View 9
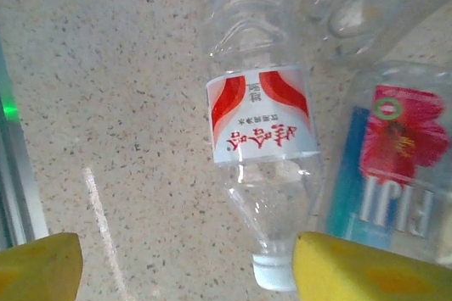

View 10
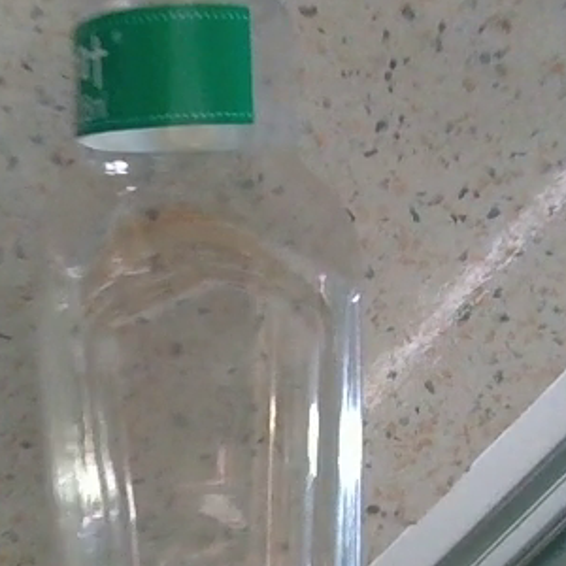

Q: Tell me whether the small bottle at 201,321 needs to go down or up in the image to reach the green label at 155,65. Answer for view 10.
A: Up.
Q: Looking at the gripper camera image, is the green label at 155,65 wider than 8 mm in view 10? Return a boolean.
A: True
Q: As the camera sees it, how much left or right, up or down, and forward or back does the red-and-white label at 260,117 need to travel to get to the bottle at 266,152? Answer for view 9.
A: 2 mm right; 18 mm down; 3 mm back.
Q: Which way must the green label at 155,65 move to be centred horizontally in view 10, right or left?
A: Right.
